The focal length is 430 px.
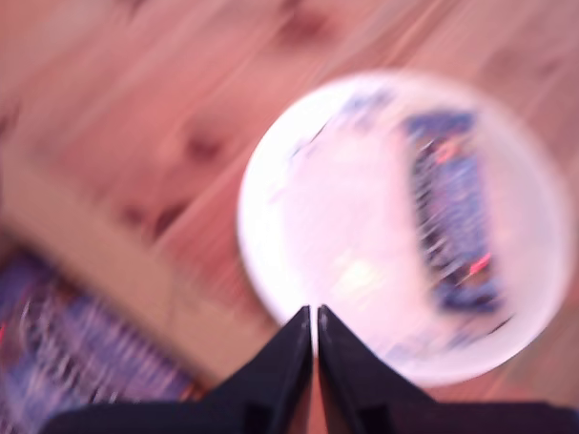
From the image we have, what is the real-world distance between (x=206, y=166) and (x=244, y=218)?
2.84 inches

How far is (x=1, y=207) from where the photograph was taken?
31.2 cm

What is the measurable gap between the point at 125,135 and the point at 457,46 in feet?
0.93

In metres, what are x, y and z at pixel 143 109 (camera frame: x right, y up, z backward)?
(-0.114, 0.084, -0.342)

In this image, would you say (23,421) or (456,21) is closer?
(23,421)

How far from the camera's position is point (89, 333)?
0.28 metres

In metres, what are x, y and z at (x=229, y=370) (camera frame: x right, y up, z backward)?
(-0.038, -0.099, -0.276)

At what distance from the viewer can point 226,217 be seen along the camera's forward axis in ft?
1.02

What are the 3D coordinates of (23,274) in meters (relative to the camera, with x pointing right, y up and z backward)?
(-0.177, -0.038, -0.293)

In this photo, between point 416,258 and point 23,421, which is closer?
point 23,421

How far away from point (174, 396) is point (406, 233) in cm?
18.7

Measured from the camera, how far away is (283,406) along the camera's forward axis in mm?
82

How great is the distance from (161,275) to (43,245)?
8.5cm

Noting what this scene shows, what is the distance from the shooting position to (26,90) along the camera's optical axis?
0.35 m

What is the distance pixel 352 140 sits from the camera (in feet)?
1.02

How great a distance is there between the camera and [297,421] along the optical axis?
9.9 centimetres

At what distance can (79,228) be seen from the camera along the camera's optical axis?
1.008 ft

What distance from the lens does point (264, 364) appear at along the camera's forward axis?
0.09 metres

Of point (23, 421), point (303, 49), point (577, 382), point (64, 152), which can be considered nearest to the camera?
point (23, 421)

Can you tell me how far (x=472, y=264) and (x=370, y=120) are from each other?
122 mm

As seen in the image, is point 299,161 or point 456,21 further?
point 456,21

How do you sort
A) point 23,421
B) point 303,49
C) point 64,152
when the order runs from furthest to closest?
point 303,49 > point 64,152 > point 23,421

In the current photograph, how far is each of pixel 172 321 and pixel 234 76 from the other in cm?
19.8
